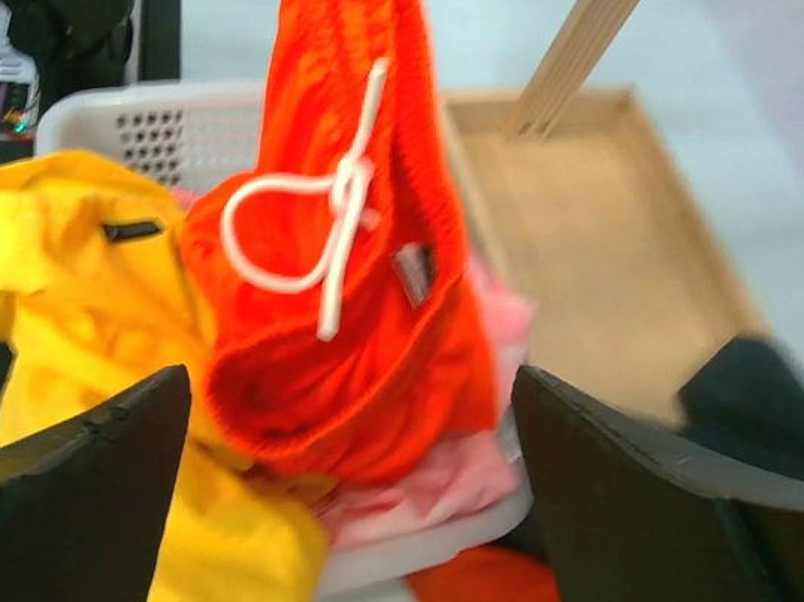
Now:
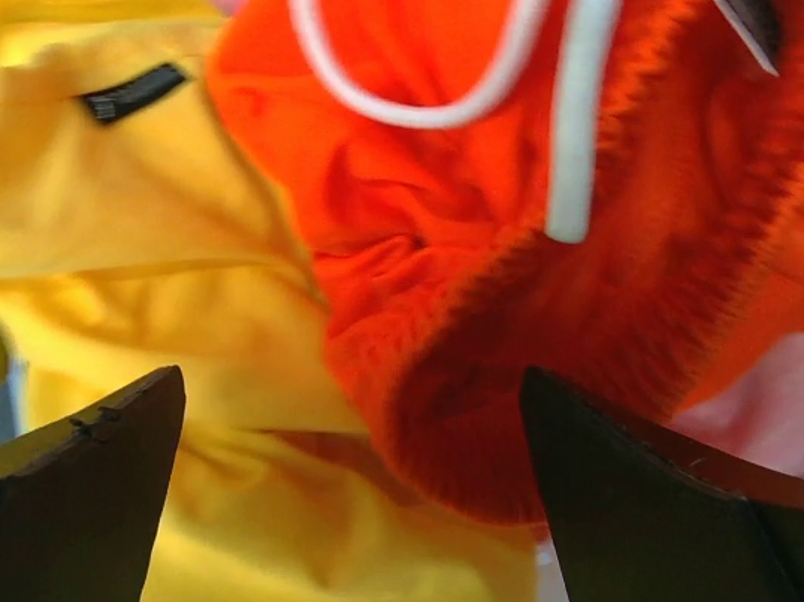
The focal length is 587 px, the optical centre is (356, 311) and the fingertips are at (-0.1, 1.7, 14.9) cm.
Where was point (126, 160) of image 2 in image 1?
[123, 263]
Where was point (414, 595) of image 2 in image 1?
[252, 532]
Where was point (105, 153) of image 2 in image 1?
[113, 256]
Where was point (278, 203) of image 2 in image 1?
[198, 312]
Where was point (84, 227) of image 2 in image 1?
[103, 285]
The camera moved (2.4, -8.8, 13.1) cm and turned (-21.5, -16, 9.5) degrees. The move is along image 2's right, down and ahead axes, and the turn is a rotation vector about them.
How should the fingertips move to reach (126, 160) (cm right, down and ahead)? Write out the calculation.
In image 1: (123, 263)
Lens distortion: small
Corrected for the turn = (123, 263) rotated by (21.5, 16, -9.5) degrees = (263, 63)
Disparity in x = 263 - 126 = 137 px
Pixels from centre = 263 - 356 = -93 px
Depth = (focal length * move right - pixels from centre * move ahead) / disparity = (587 * 2.4 - (-93) * 13.1) / 137 = (1408.8 - (-1218.3)) / 137 = 2627.1 / 137 = 19.2 cm
Right of the camera = (x - centre x) * depth / focal length = (126 - 356) * 19.2 / 587 = -7.5 cm
Down from the camera = (y - centre y) * depth / focal length = (160 - 311) * 19.2 / 587 = -4.9 cm
Offset = (right, down, depth) - fingertips = (-7.5, -4.9, 19.2) - (-0.1, 1.7, 14.9) = (-7.4, -6.6, 4.3) cm
Between the fingers? no
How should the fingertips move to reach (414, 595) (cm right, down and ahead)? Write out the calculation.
In image 1: (252, 532)
Lens distortion: small
Corrected for the turn = (252, 532) rotated by (21.5, 16, -9.5) degrees = (437, 301)
Disparity in y = 301 - 595 = -294 px
Pixels from centre = 301 - 311 = -10 px
Depth = (focal length * move down - pixels from centre * move ahead) / disparity = (587 * (-8.8) - (-10) * 13.1) / (-294) = (-5165.6 - (-131)) / (-294) = -5034.6 / (-294) = 17.1 cm
Right of the camera = (x - centre x) * depth / focal length = (414 - 356) * 17.1 / 587 = 1.7 cm
Down from the camera = (y - centre y) * depth / focal length = (595 - 311) * 17.1 / 587 = 8.3 cm
Offset = (right, down, depth) - fingertips = (1.7, 8.3, 17.1) - (-0.1, 1.7, 14.9) = (1.8, 6.6, 2.2) cm
Between the fingers? no
